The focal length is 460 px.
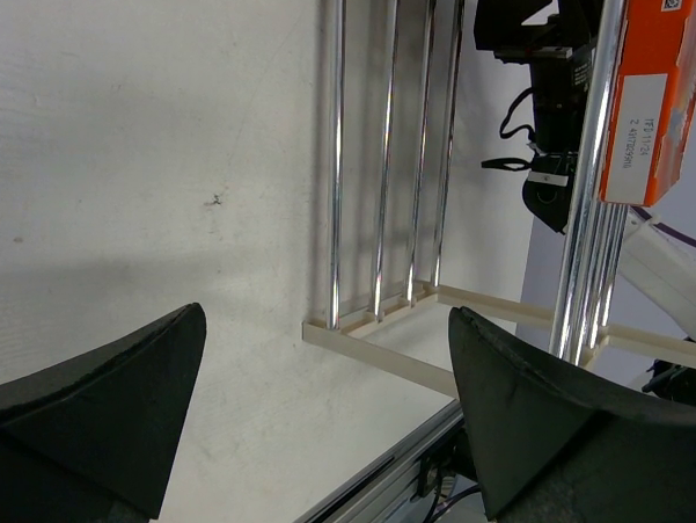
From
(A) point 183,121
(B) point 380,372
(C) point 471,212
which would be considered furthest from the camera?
(C) point 471,212

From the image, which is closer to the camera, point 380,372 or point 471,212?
point 380,372

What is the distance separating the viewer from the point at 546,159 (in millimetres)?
471

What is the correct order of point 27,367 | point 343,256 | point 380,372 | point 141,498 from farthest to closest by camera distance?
1. point 380,372
2. point 343,256
3. point 27,367
4. point 141,498

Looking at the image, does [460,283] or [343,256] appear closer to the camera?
[343,256]

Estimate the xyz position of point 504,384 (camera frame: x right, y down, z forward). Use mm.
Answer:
(35, 27, 101)

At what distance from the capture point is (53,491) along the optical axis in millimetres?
72

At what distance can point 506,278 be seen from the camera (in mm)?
786

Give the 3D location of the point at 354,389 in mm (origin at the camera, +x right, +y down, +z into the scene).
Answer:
(7, 127, 453)

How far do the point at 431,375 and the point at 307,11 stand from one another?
0.264 metres

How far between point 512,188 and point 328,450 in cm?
49.8

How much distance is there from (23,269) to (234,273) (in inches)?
4.83

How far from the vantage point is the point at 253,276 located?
1.041ft

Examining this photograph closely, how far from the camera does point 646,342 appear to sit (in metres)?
0.382

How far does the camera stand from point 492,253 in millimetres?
702

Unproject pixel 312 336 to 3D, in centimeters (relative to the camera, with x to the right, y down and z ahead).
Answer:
(-2.9, 6.1, 36.8)

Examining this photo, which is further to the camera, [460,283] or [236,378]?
[460,283]

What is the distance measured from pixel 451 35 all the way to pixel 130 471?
50.1 cm

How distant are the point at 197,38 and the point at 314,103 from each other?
0.103 metres

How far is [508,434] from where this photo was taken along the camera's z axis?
9.8cm

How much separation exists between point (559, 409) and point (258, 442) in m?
0.319

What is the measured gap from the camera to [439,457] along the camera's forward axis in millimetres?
659

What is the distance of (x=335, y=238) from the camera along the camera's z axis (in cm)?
34.5
